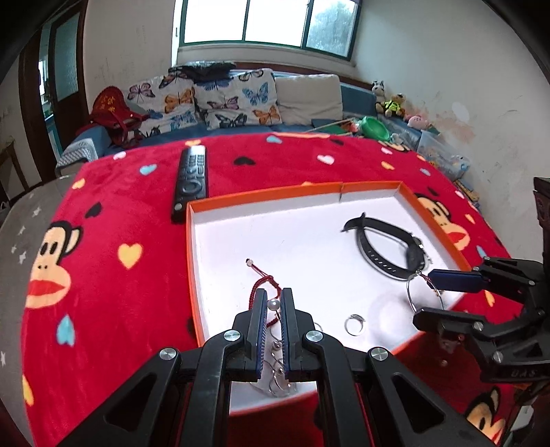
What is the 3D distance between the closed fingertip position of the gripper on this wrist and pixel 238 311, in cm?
5.0

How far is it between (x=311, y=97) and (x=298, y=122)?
26.5cm

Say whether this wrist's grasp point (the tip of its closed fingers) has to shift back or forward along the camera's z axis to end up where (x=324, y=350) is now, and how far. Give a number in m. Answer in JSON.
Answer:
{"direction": "back", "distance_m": 0.061}

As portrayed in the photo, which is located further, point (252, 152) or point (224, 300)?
point (252, 152)

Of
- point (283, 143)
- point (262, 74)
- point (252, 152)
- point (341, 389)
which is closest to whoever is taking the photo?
point (341, 389)

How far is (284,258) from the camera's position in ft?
0.660

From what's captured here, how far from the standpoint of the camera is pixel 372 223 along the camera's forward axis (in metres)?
0.228

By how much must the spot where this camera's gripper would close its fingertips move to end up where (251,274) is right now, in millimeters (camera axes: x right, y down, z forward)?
(-21, -3, 56)

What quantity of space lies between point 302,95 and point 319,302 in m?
1.673

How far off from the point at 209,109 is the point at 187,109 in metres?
0.166

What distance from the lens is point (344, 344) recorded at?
0.152 metres

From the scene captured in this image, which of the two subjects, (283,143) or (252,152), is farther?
(283,143)

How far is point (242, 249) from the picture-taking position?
20.3 cm

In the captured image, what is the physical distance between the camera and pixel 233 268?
0.189 meters

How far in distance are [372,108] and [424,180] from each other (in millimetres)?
1819

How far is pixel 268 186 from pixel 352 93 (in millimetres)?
1902

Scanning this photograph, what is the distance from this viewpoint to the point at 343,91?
147.4 cm

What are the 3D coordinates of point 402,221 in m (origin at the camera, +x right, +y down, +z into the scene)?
(0.177, -0.025, 0.258)

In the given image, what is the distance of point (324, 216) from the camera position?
0.806ft

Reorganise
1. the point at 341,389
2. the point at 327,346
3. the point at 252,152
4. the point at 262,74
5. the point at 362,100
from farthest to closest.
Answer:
the point at 362,100 > the point at 262,74 > the point at 252,152 > the point at 327,346 > the point at 341,389

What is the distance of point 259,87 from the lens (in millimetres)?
1238

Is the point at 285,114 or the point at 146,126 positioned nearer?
the point at 146,126

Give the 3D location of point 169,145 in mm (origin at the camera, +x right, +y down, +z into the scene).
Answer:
(-200, -177, 335)

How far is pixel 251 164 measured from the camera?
307 millimetres

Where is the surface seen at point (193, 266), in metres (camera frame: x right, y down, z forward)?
(-0.069, 0.023, 0.168)

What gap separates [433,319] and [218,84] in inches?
63.93

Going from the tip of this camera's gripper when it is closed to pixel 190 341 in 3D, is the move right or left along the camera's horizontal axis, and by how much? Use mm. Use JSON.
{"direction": "left", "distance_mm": 66}
